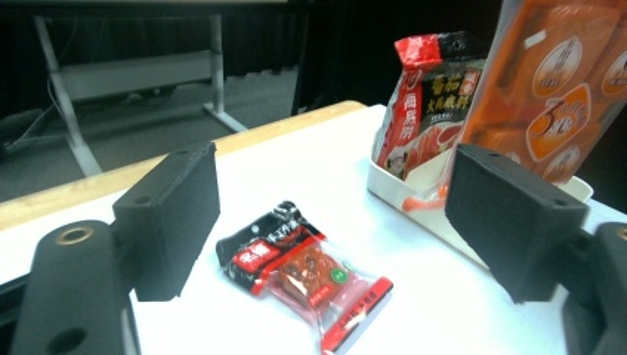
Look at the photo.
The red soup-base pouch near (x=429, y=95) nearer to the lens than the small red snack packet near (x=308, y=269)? No
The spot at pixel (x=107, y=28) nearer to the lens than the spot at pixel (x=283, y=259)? No
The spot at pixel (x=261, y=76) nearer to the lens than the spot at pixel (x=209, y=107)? No
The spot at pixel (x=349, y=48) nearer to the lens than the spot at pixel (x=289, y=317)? No
